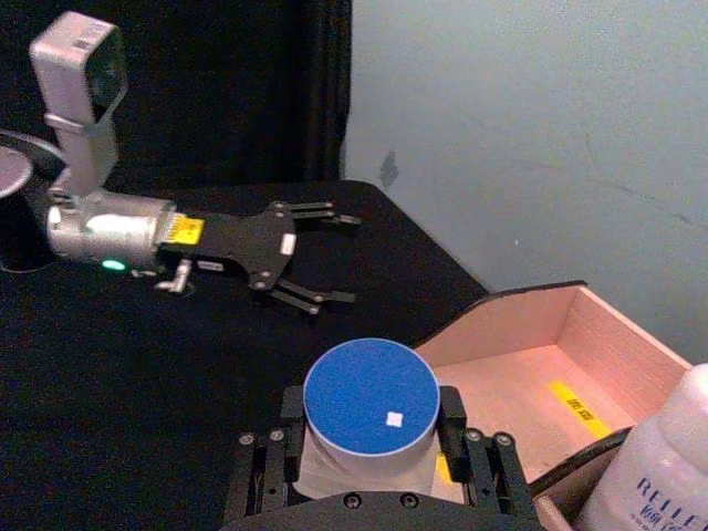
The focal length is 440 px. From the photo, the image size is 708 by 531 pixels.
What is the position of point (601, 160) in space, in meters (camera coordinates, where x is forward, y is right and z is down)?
(0.382, 0.221, -0.093)

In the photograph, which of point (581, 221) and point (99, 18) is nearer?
point (581, 221)

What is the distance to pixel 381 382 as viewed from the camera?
151 millimetres

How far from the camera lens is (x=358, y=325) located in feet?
1.541

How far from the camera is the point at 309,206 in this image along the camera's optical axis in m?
0.366

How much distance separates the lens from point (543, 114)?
43.5 centimetres

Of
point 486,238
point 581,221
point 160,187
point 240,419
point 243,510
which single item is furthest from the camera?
point 160,187

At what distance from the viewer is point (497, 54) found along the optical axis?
0.483 meters

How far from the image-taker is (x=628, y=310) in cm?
37.6

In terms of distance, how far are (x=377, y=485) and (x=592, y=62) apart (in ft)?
1.299

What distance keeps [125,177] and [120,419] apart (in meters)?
0.609

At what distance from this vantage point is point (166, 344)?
0.422 meters

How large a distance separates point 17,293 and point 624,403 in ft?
1.908

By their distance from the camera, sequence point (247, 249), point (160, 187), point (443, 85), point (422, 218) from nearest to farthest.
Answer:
point (247, 249) → point (443, 85) → point (422, 218) → point (160, 187)

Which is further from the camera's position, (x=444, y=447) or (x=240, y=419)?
(x=240, y=419)

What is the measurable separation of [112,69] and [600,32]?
0.376 meters

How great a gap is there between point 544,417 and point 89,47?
1.080 feet

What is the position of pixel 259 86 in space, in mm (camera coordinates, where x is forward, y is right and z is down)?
(842, -178, -348)

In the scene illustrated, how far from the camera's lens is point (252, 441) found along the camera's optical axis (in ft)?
0.438

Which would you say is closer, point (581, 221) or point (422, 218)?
point (581, 221)

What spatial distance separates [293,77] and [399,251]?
46.7 cm

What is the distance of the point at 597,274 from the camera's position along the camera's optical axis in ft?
1.318

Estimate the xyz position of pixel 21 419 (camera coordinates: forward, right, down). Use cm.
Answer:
(33.8, -25.8, 12.1)
